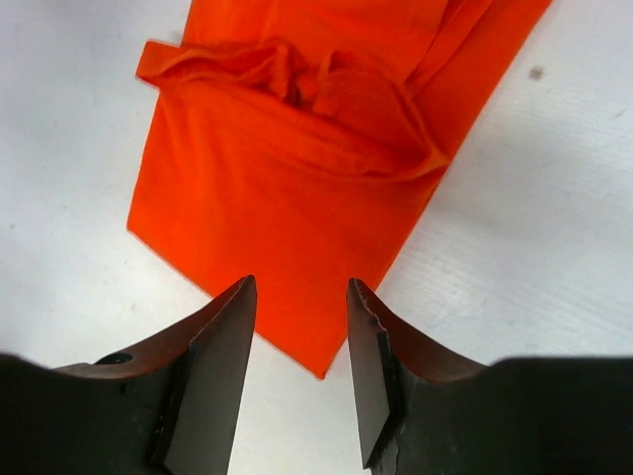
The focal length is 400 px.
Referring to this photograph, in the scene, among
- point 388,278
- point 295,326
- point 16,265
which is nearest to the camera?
point 388,278

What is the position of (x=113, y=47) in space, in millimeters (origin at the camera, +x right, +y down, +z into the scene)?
(-169, -158, 332)

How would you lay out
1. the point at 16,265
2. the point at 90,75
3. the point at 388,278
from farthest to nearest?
the point at 16,265 → the point at 90,75 → the point at 388,278

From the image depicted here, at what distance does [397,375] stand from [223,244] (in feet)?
0.840

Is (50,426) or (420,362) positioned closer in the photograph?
(50,426)

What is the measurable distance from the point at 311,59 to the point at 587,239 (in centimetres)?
18.7

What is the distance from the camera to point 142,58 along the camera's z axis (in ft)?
0.913

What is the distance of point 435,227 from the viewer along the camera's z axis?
0.244 meters

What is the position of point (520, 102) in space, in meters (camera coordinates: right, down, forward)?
(0.108, -0.072, 0.211)

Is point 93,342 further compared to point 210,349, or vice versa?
point 93,342

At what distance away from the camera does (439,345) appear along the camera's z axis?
0.277 ft

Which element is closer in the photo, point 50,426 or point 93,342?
point 50,426

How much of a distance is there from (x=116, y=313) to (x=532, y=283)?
372 millimetres

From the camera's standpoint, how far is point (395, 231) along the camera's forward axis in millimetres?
249

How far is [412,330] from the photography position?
0.309 feet

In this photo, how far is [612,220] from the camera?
20.3 cm

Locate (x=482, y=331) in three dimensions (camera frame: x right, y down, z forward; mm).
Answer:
(102, 58, 243)

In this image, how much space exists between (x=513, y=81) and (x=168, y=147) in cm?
24.7

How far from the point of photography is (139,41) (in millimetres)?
318

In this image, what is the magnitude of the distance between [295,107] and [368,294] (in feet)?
0.550

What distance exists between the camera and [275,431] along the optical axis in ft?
1.104

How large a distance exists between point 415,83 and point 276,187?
11.1 centimetres

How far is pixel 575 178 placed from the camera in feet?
0.677
